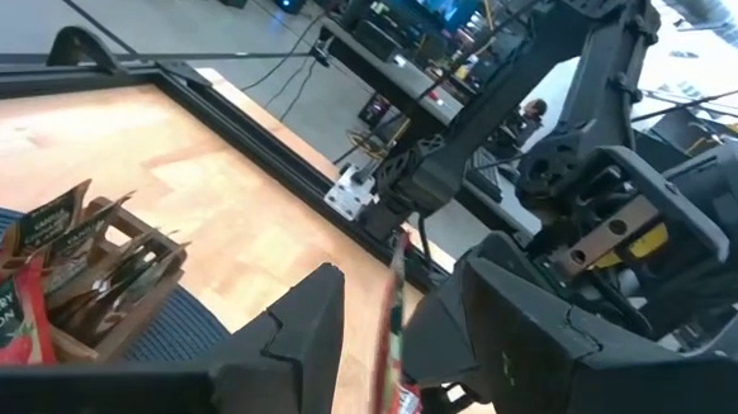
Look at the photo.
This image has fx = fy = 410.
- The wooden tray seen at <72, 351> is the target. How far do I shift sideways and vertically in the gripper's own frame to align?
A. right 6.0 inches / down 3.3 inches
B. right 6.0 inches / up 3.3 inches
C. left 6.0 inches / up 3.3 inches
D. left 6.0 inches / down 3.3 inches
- D
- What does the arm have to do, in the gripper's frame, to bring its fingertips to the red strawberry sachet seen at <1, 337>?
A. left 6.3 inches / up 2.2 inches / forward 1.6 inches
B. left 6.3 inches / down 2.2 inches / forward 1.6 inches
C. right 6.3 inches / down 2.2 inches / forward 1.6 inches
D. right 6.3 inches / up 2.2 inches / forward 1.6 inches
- B
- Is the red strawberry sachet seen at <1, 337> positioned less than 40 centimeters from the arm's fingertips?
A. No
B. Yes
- B
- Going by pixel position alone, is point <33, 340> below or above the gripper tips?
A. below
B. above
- A
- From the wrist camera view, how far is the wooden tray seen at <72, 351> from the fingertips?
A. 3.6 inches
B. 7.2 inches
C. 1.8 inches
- B
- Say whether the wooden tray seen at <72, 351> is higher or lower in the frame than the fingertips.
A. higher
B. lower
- B
